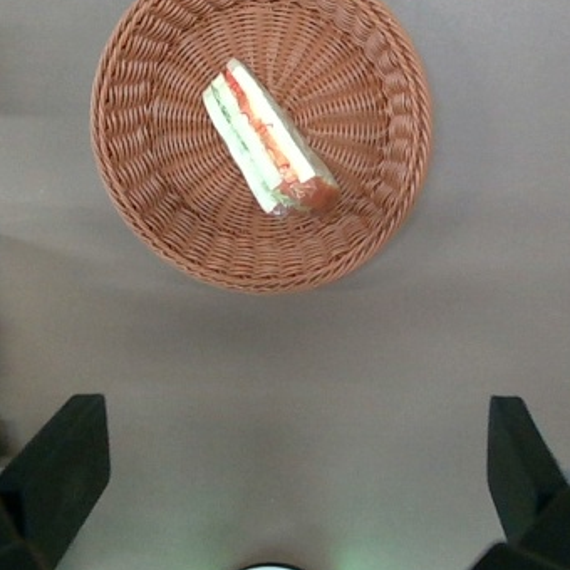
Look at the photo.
Should the hand be moved left or right to match up with the sandwich?
1: left
2: right
Answer: 1: left
What distance along the pointing axis separates the jaws from the sandwich?
1: 259 mm
2: 512 mm
3: 184 mm
4: 364 mm
Answer: 4: 364 mm
up/down in my cam frame to face the sandwich
1: up
2: down
Answer: 1: up
